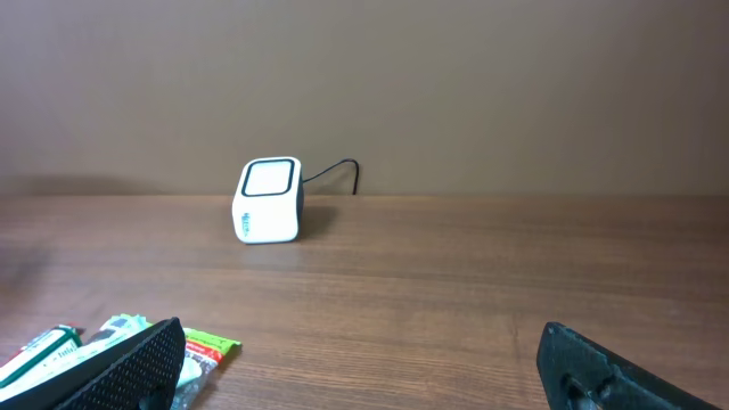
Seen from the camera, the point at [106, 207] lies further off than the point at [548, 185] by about 9.2 cm.
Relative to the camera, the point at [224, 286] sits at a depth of 43.3 cm.
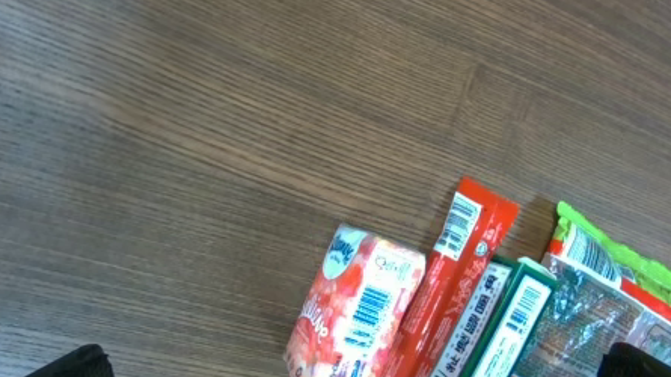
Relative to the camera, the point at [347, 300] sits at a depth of 19.1 cm.
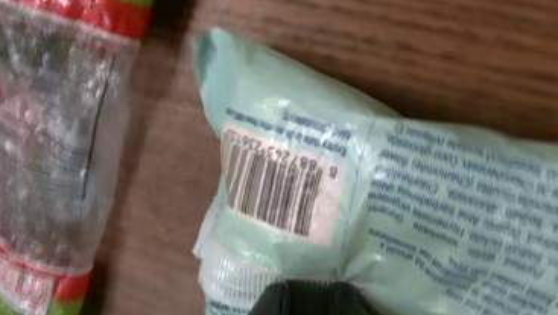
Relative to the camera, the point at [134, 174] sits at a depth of 13.4 cm.
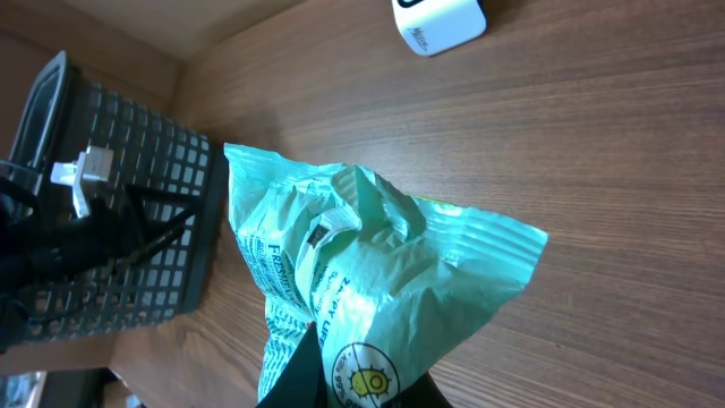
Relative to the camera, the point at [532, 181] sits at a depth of 34.0 cm.
